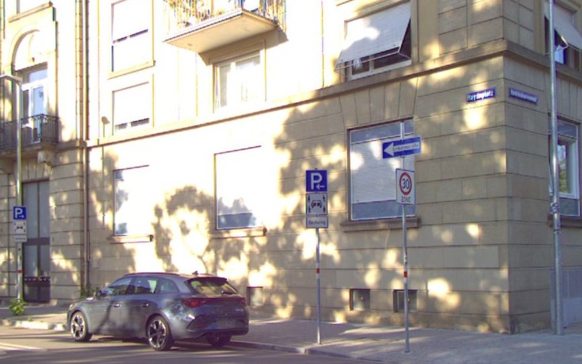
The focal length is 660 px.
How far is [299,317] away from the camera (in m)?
16.4

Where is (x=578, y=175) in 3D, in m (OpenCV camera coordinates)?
(6.62, -0.10, 16.37)

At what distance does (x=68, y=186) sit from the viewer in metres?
22.2

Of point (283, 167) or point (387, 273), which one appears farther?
point (283, 167)

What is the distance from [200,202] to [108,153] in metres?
4.49

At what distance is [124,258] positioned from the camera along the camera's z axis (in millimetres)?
20894

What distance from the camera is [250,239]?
1792cm

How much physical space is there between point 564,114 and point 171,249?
11.0 meters

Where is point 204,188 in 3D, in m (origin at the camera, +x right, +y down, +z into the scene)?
(-2.52, 0.17, 19.12)

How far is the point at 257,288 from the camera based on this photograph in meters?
17.8

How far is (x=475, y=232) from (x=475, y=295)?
121 centimetres

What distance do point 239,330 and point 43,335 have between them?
510 cm

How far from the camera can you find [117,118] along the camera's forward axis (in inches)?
852

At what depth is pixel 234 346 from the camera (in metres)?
12.4

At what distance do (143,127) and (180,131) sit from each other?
1.51m

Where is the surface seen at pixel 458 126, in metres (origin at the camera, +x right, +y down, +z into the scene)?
(3.41, -1.07, 14.34)

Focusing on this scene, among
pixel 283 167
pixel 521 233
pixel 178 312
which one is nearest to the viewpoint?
pixel 178 312

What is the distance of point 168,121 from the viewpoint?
19.9 m

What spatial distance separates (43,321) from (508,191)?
483 inches

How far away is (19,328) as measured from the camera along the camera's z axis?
1675cm

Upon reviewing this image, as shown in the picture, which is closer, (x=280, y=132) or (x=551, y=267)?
(x=551, y=267)

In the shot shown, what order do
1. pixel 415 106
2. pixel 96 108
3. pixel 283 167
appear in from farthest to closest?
1. pixel 96 108
2. pixel 283 167
3. pixel 415 106
